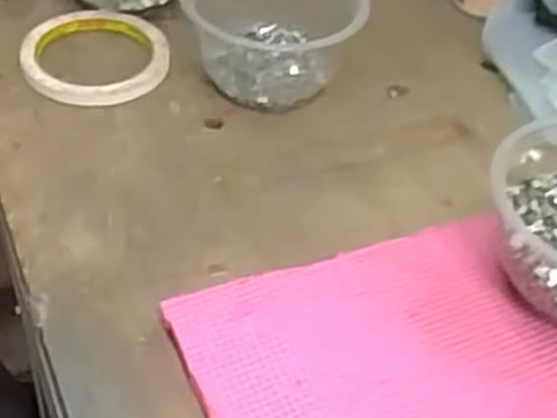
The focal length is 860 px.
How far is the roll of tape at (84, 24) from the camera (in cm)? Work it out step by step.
Endpoints: (18, 58), (170, 58)
True size ≈ 10.3 cm
Size in the image = 170 - 18 = 152 px
Distance = focal length * true size / size in the image = 860 * 10.3 / 152 = 58.3 cm
